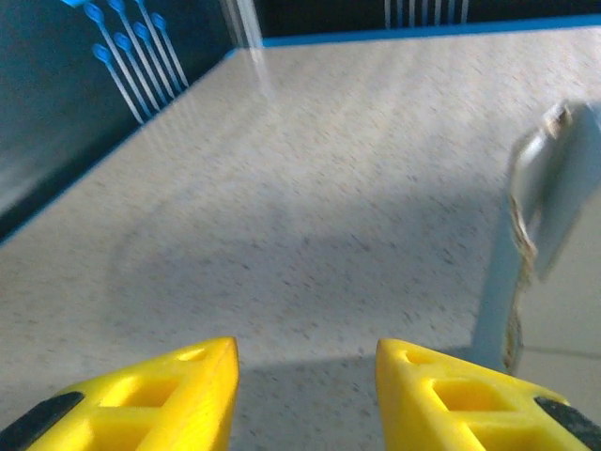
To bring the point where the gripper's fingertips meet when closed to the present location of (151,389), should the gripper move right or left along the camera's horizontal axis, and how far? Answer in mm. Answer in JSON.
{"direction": "left", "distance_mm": 30}

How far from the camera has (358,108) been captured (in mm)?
393

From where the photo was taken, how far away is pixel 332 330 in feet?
0.690

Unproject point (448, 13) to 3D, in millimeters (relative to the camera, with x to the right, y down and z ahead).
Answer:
(217, -310, 531)

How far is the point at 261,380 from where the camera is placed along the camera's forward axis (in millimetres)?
197

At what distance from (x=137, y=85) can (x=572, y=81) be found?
0.504 meters

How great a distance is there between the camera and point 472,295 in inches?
8.22

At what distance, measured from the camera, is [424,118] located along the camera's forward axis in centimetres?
35.4

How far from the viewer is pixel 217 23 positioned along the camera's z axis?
0.609 m

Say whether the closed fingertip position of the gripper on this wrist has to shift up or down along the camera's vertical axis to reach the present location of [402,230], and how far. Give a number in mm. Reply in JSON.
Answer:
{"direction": "up", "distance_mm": 30}

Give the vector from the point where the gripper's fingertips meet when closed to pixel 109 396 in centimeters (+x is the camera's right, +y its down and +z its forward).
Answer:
(-3.5, -0.4, -3.0)

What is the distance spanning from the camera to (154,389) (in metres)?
0.071

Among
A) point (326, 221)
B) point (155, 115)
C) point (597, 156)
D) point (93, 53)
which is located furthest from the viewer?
point (155, 115)

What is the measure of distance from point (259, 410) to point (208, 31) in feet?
1.945

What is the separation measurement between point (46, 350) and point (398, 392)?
0.256 meters

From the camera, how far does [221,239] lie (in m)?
0.285

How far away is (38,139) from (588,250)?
472 mm

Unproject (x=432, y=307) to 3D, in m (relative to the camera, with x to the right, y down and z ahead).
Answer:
(0.075, 0.047, 0.208)

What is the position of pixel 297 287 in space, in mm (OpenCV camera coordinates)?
(-2, 40, 237)

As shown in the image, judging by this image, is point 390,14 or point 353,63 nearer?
point 353,63

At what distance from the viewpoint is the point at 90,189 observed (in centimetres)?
38.1

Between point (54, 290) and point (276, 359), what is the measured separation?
0.193m

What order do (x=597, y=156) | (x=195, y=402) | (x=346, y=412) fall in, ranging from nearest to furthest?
(x=195, y=402), (x=597, y=156), (x=346, y=412)

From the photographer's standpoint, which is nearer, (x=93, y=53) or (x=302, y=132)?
(x=302, y=132)

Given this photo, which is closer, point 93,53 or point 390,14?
point 93,53

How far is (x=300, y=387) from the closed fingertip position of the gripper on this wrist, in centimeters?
10.9

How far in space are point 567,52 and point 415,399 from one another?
0.480 meters
